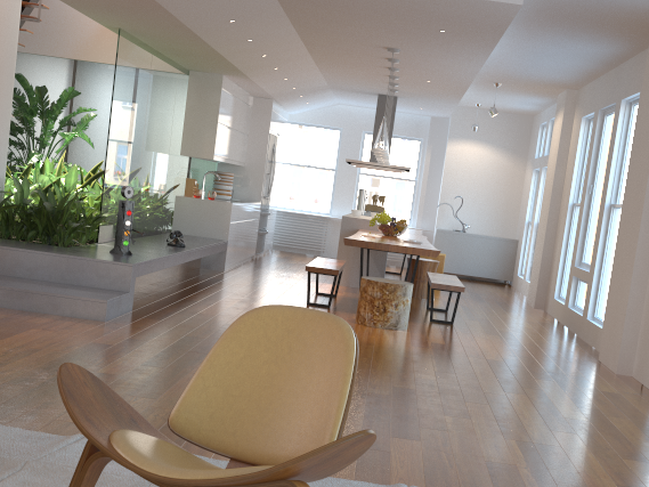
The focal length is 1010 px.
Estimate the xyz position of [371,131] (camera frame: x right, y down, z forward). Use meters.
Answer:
(0.78, -1.85, 16.91)

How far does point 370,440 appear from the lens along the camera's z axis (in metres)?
2.57

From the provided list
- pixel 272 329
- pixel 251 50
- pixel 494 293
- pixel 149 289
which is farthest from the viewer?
pixel 494 293

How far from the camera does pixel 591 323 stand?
31.2ft

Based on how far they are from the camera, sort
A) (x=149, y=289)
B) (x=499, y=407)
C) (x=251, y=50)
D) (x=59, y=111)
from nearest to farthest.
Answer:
(x=499, y=407) < (x=149, y=289) < (x=251, y=50) < (x=59, y=111)

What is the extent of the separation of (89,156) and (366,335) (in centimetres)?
596

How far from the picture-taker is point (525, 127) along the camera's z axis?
16.2 meters

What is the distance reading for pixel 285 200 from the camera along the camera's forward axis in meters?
17.2

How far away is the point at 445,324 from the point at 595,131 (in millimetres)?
2858

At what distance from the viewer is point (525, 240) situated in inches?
605

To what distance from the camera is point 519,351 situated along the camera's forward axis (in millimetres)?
8296

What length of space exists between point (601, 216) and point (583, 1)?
2920mm

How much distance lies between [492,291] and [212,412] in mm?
11554

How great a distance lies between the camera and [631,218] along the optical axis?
7990mm

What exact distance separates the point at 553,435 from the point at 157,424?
2.10 m

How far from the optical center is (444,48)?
931 cm

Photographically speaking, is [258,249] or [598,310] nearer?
[598,310]

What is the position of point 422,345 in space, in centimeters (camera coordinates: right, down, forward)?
(78, 81, 798)

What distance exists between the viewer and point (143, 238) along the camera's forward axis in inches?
412

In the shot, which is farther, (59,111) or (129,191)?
(59,111)

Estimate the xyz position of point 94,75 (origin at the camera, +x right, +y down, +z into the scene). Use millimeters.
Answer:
(-2817, -2045, 12712)

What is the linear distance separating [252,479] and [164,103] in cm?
891
